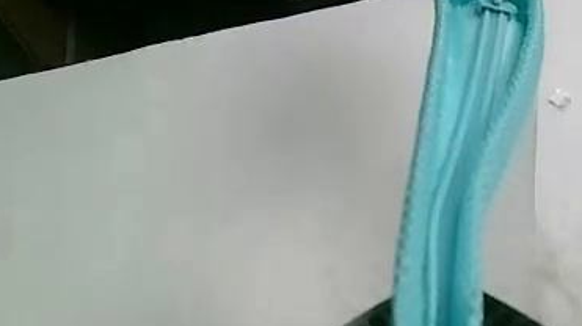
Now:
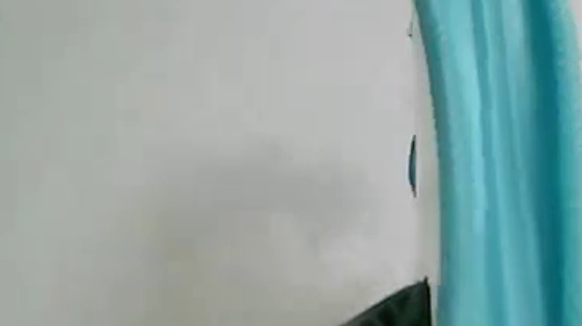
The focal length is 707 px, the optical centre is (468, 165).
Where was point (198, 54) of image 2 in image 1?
[241, 134]
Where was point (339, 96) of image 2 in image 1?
[354, 166]
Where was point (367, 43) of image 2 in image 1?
[377, 125]
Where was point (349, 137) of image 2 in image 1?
[361, 197]
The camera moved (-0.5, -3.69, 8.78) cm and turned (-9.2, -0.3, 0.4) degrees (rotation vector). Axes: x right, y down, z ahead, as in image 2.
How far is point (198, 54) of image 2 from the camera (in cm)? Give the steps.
In image 1: (241, 134)
Lens distortion: small
Without the rotation = (241, 134) rotated by (9.2, 0.3, -0.4) degrees = (240, 20)
Parallax in x = 240 - 198 = 42 px
Pixels from centre = 240 - 468 = -228 px
Depth = (focal length * move right - pixels from centre * move ahead) / parallax = (707 * (-0.5) - (-228) * 8.78) / 42 = (-353.5 - (-2001.84)) / 42 = 1648.34 / 42 = 39.2 cm
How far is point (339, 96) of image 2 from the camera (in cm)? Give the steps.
In image 1: (354, 166)
Lens distortion: small
Without the rotation = (354, 166) rotated by (9.2, 0.3, -0.4) degrees = (356, 52)
Parallax in y = 52 - 96 = -44 px
Pixels from centre = 52 - 165 = -113 px
Depth = (focal length * move down - pixels from centre * move ahead) / parallax = (707 * (-3.69) - (-113) * 8.78) / (-44) = (-2608.83 - (-992.14)) / (-44) = -1616.69 / (-44) = 36.7 cm
